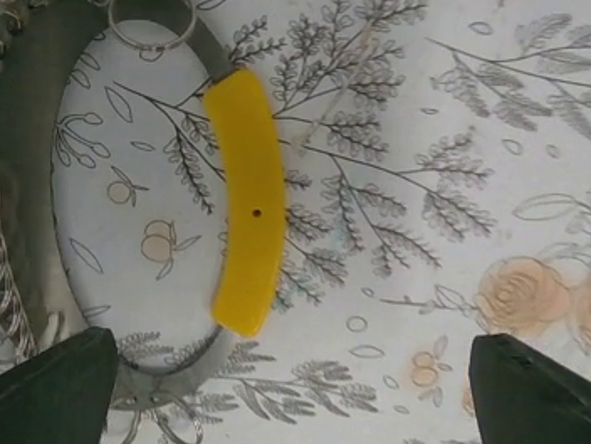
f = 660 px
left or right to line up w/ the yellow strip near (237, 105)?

left

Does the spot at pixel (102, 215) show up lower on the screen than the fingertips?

no

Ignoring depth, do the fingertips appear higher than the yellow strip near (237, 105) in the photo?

no

